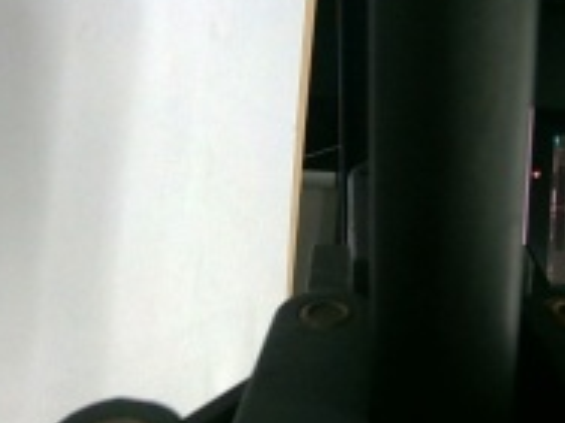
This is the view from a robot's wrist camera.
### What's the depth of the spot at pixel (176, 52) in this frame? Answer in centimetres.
26.2

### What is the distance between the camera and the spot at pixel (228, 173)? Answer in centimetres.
32.4

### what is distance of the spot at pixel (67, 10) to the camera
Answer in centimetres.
19.6

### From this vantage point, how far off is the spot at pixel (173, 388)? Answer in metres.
0.286

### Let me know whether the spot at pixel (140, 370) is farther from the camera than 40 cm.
no

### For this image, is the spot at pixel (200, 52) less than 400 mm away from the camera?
yes

